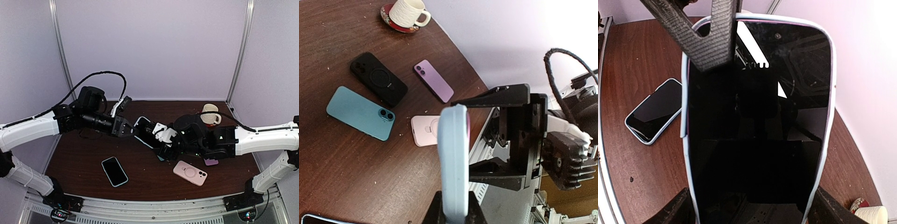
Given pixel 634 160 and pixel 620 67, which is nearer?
pixel 634 160

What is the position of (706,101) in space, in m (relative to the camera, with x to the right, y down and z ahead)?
(-0.020, -0.004, 0.073)

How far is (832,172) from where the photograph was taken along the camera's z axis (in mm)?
393

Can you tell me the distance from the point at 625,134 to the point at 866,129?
735mm

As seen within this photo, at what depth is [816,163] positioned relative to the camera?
76 millimetres

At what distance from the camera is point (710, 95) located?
73 mm

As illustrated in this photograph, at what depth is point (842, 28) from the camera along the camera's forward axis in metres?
0.478

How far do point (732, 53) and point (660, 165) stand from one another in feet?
0.866

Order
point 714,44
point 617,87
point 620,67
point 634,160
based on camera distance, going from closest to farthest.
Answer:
1. point 714,44
2. point 634,160
3. point 617,87
4. point 620,67

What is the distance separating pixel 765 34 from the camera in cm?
6.8

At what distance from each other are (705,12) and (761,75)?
0.625 metres

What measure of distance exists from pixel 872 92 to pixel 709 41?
1.985ft

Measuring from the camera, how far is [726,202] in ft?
0.264

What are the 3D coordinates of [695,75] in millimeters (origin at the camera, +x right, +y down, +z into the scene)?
(-26, -17, 71)

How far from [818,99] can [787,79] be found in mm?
18

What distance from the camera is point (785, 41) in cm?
6.8

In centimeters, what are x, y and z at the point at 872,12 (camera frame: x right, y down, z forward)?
(42.9, -34.6, 36.4)

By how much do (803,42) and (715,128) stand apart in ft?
0.195

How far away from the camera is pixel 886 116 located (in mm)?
420

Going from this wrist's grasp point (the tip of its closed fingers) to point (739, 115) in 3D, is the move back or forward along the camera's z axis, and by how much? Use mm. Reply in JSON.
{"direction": "back", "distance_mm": 18}

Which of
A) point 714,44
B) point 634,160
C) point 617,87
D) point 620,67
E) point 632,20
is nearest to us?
point 714,44

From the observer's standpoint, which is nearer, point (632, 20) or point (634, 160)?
point (634, 160)

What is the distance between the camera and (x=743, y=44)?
2.72 inches

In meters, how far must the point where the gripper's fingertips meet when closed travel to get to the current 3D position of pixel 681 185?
0.208

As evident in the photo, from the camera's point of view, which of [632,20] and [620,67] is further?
[632,20]

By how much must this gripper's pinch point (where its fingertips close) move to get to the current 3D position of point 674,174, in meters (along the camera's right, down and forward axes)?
(-0.136, 0.059, 0.154)

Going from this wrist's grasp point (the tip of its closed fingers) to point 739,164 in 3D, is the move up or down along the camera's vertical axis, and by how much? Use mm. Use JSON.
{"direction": "up", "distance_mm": 27}
